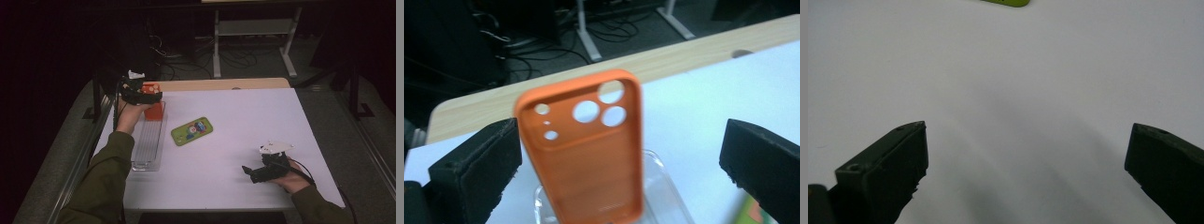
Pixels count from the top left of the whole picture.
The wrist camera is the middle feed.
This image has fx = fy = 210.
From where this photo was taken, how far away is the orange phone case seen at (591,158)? About 5.8 in.
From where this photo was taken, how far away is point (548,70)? About 55.3 in.
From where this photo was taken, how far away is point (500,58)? About 52.3 in.
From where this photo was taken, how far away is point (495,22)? About 51.8 in.
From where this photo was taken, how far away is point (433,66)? About 40.0 in.
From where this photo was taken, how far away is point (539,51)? About 60.4 in.
